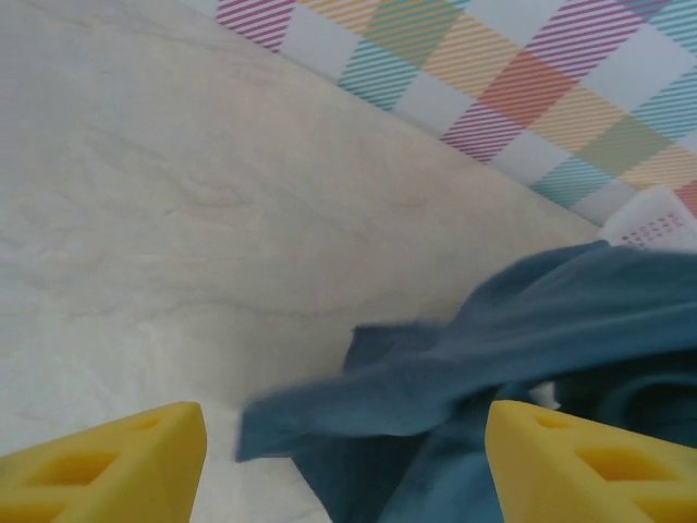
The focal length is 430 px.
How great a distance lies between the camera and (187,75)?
495 millimetres

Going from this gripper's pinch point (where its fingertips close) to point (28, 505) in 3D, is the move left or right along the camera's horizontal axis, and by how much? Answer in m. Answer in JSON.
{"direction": "left", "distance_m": 0.043}

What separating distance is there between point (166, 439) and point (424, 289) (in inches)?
17.89

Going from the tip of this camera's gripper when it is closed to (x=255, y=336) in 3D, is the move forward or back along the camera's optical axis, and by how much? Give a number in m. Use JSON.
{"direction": "forward", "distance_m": 0.314}

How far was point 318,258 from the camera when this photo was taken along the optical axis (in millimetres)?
469

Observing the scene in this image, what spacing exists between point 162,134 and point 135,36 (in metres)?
0.138

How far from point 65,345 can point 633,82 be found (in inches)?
26.32

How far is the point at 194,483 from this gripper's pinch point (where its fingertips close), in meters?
0.034

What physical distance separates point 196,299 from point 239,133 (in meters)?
0.207

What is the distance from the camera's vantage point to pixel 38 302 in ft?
1.132

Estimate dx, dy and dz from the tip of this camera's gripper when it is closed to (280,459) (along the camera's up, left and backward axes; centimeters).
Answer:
(-13.5, 5.4, -27.7)

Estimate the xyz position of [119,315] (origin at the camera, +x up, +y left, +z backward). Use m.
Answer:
(-0.045, 0.192, -0.365)

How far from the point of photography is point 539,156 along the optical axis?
2.084 ft

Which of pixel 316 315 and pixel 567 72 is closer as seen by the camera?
pixel 316 315

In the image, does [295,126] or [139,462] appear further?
[295,126]

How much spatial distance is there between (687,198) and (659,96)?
0.220m

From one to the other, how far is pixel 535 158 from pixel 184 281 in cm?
52.8

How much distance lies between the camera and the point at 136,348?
1.185ft

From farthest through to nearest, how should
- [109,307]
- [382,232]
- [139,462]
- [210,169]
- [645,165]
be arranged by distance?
[645,165]
[382,232]
[210,169]
[109,307]
[139,462]

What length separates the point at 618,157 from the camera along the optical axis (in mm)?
612

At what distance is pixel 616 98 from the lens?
1.764ft

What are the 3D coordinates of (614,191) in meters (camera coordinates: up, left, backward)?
(0.113, -0.428, -0.666)

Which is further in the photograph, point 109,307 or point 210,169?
point 210,169

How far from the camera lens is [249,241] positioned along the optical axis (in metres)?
0.443

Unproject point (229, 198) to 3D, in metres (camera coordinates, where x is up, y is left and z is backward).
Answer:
(0.068, 0.120, -0.453)

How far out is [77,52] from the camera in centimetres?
44.9

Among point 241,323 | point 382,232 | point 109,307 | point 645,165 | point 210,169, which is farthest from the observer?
point 645,165
